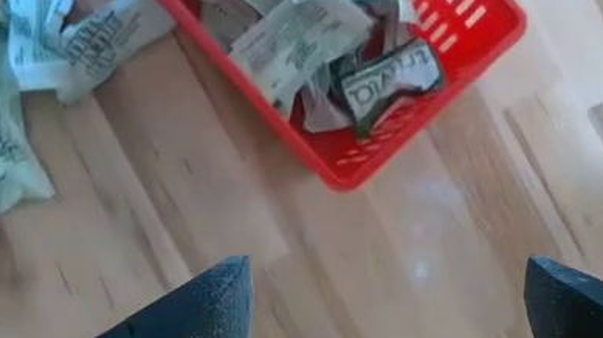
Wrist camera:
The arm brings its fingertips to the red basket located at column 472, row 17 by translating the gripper 0.046 m to the right, 0.048 m up and 0.146 m forward.
